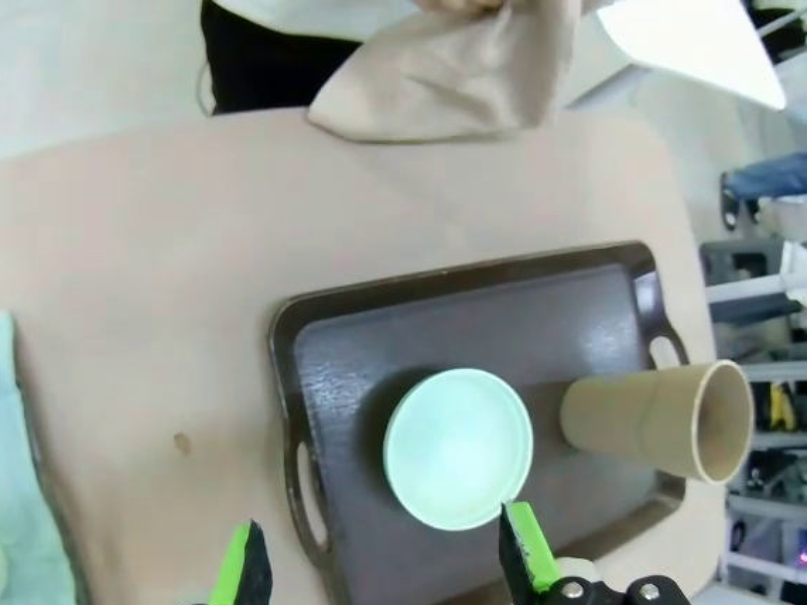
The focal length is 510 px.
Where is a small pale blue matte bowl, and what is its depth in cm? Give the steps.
Position in the image: (460, 434)
Endpoints: (402, 504), (515, 391)
Size in the image = √((515 - 402)² + (504 - 391)²) = 160 px
Real size ≈ 12.1 cm
Distance = focal length × real size / size in the image = 510 × 12.1 / 160 = 38.6 cm
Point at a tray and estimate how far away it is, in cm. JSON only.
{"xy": [547, 321], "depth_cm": 44.0}
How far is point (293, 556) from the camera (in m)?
0.376
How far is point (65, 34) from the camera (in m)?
1.024
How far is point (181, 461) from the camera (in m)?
0.351
